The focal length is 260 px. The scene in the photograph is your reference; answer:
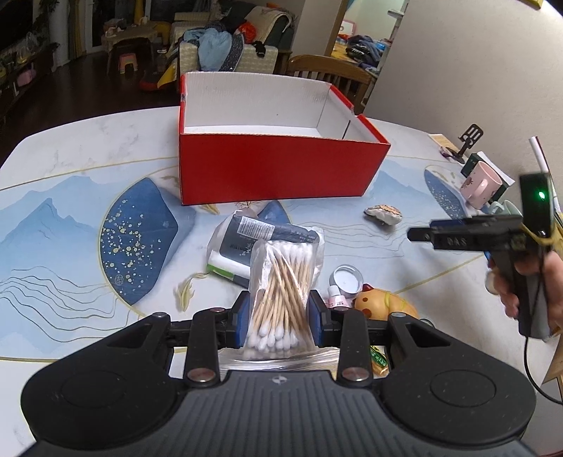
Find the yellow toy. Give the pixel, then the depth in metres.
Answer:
[384,304], 0.257 metres

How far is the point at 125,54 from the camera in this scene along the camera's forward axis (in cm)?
205.8

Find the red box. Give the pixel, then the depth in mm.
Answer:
(278, 169), 320 mm

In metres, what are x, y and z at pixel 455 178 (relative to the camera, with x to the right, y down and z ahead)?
(0.492, -0.158, 0.606)

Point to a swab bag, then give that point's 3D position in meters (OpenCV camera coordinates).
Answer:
(282,292), at (0.001, 0.034, 0.153)

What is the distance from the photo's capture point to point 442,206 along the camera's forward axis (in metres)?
0.488

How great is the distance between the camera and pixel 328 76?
1.048 meters

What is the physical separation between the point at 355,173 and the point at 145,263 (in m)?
0.307

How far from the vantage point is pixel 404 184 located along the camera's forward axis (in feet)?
1.617

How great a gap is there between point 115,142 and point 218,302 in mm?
333

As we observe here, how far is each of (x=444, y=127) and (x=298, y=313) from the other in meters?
0.976

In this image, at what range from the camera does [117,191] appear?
1.023 feet

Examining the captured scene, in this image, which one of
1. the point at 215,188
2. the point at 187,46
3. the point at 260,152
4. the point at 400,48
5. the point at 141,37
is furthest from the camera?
the point at 141,37

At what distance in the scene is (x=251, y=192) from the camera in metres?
0.343

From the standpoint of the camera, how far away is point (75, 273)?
22.9 centimetres

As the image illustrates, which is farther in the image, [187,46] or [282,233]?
[187,46]

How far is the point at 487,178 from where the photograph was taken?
461 millimetres

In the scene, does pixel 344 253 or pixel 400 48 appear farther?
pixel 400 48

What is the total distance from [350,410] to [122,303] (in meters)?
0.258

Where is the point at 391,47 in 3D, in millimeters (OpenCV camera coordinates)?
(493, -832, 871)

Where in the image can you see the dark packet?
[239,240]
